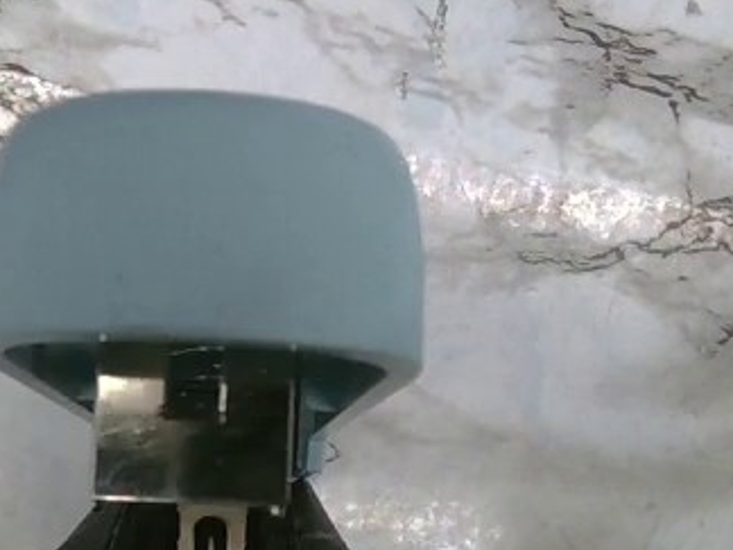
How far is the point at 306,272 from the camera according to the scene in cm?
9.4

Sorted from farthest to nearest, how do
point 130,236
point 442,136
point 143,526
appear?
point 442,136
point 143,526
point 130,236

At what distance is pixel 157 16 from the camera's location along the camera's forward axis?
0.15 meters

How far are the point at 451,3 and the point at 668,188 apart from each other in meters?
0.06

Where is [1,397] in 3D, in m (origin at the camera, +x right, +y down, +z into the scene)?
(-0.066, 0.022, 0.152)

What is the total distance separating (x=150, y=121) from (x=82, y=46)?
67 millimetres

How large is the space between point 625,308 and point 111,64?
0.350 ft

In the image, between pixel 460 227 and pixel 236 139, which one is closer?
pixel 236 139

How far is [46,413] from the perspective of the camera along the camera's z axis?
0.15 metres

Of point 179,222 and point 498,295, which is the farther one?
point 498,295

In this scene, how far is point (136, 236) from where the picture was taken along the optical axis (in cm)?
9.1

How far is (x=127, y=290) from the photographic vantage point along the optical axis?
90 mm

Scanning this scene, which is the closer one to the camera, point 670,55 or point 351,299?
point 351,299

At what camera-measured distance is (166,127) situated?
93mm

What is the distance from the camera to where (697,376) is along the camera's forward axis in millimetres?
186

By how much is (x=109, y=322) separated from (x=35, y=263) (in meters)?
0.01

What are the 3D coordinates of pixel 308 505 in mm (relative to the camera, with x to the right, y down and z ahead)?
(-8, 33, 124)

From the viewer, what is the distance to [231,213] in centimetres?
9.2

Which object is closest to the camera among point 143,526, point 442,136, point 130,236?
point 130,236

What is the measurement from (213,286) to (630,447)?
0.12 meters

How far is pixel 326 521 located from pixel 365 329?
0.04 m

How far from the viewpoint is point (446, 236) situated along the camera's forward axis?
0.17m

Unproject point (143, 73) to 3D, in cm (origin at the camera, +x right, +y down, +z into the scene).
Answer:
(-3.9, -3.4, 15.4)
